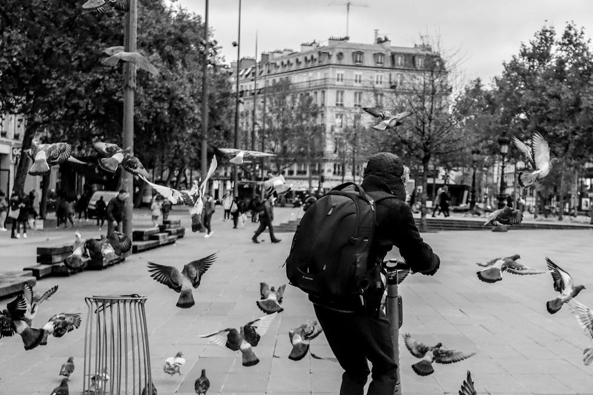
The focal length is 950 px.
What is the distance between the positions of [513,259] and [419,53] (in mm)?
35391

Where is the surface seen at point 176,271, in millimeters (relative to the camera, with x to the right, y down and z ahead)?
(-836, 522, 6691)

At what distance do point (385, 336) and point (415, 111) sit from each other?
29.8 meters

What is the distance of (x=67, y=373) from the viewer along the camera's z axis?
714 cm

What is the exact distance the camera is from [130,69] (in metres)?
21.8

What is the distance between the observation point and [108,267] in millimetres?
18824

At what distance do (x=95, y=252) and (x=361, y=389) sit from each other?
6842 mm

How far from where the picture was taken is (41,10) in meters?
36.8

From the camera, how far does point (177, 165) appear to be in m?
61.4

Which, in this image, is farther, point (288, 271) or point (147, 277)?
point (147, 277)

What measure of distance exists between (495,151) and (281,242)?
2870 cm

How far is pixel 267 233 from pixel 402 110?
24.5ft

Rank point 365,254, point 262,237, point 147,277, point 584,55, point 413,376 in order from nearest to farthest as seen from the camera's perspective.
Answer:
1. point 365,254
2. point 413,376
3. point 147,277
4. point 262,237
5. point 584,55

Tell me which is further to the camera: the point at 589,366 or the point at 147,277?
the point at 147,277

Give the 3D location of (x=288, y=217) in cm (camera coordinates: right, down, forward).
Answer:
(-41, 116, 5375)

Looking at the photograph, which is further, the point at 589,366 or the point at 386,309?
the point at 589,366

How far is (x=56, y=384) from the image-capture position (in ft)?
25.9

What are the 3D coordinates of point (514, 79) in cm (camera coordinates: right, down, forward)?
(1319, -717, 5701)

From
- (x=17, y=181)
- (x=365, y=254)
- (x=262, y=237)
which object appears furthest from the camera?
(x=17, y=181)

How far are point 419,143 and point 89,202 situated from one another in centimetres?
1855

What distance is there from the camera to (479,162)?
60.4 metres

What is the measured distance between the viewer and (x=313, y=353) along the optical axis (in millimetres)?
8393

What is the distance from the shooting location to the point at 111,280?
16630 mm
